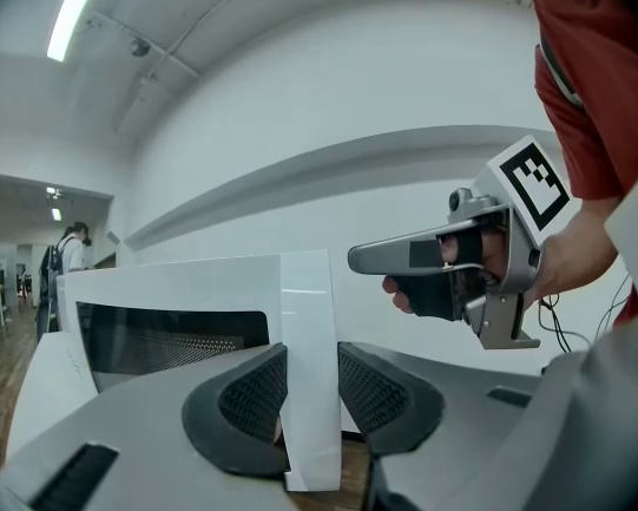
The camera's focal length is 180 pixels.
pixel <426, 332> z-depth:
654 millimeters
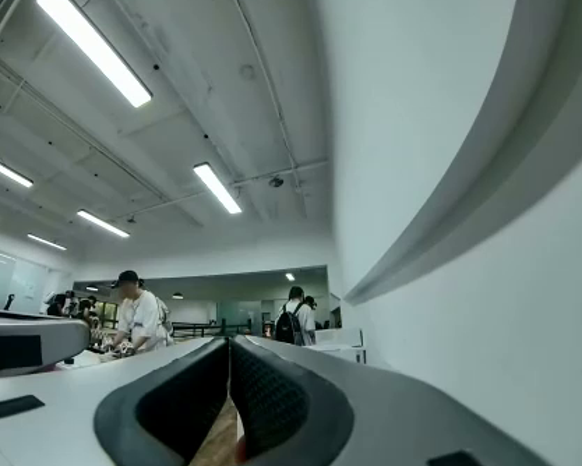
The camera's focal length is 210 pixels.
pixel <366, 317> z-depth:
2506 millimeters
